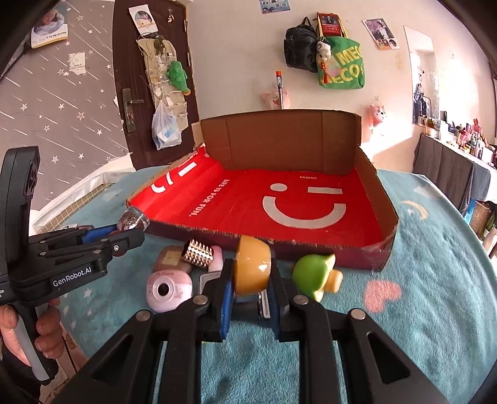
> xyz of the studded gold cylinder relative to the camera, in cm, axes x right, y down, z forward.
(-5.7, 4.0, 19.5)
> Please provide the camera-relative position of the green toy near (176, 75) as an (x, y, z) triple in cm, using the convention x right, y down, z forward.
(-46.8, -91.5, 92.2)
